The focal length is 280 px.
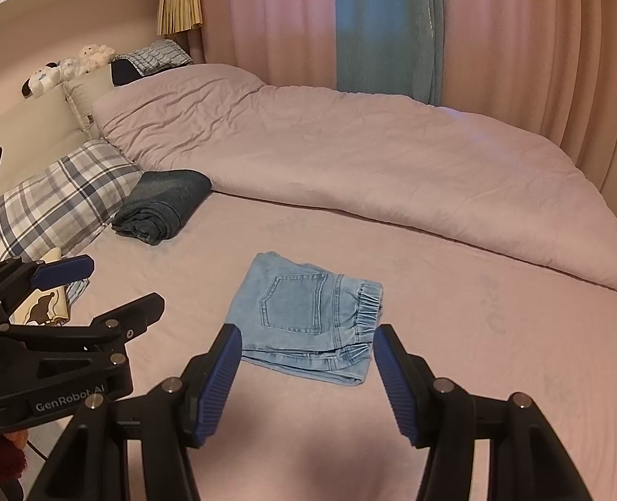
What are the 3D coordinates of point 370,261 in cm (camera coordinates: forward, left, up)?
(53.0, -11.7, -2.0)

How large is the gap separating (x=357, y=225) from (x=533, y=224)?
397 millimetres

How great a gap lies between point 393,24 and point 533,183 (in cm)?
85.4

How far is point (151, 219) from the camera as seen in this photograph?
0.576 m

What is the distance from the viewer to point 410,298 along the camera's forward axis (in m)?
0.462

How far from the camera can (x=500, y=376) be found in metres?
0.330

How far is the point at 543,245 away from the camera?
1.429 ft

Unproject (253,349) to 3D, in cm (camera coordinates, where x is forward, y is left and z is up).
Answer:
(39.7, 8.2, -14.7)

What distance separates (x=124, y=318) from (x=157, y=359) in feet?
1.049

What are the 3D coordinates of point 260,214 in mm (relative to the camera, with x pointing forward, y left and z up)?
(654, 113, 85)

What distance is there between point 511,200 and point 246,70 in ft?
4.520

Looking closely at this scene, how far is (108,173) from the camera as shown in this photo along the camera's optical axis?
67.8cm

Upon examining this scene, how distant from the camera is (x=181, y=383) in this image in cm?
8.5

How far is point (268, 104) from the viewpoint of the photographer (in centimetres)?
104.7

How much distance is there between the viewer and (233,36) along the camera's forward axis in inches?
45.14

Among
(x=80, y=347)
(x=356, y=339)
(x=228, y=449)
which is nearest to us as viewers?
(x=80, y=347)

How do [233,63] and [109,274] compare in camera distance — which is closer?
[109,274]

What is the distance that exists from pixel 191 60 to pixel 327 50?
0.735 meters

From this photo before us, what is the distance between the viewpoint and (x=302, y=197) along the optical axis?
2.085 ft

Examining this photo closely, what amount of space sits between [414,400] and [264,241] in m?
0.525

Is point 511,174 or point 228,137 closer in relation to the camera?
point 511,174

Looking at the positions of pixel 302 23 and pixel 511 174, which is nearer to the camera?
pixel 511 174

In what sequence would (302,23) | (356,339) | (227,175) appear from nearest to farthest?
1. (356,339)
2. (227,175)
3. (302,23)
